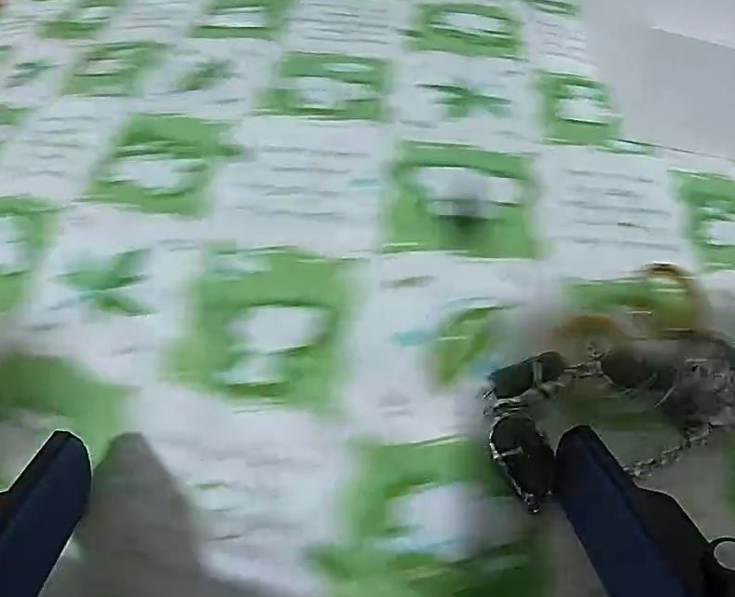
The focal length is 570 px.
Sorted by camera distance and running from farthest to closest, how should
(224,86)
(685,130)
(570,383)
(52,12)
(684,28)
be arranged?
(52,12) > (684,28) > (224,86) > (685,130) > (570,383)

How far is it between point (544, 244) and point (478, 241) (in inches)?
0.75

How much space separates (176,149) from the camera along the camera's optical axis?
0.572 feet

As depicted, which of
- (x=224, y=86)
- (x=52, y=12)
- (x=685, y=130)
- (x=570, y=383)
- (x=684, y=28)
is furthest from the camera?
(x=52, y=12)

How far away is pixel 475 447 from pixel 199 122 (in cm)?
13.7

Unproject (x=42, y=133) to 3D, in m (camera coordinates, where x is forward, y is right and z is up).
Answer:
(0.182, -0.120, 0.061)

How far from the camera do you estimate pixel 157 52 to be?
211 mm

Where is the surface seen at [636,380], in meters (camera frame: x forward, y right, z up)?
(0.129, 0.066, -0.020)

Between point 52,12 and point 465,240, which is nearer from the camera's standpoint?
point 465,240

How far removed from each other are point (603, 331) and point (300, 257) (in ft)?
0.27

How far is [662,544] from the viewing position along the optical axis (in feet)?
0.24

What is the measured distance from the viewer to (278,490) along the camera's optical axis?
115mm

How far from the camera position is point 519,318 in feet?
0.46

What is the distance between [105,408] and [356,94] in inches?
5.16

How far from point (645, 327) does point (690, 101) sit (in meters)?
0.09

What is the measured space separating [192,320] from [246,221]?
1.36 inches

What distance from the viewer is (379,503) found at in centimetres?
11.3

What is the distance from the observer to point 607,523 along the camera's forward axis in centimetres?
8.9

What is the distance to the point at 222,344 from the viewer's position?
0.13 m

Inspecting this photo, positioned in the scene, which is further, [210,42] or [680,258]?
[210,42]

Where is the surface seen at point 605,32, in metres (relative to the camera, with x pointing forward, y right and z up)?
(0.197, 0.097, 0.104)

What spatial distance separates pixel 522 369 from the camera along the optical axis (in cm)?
13.1

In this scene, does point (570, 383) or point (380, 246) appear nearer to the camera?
point (570, 383)
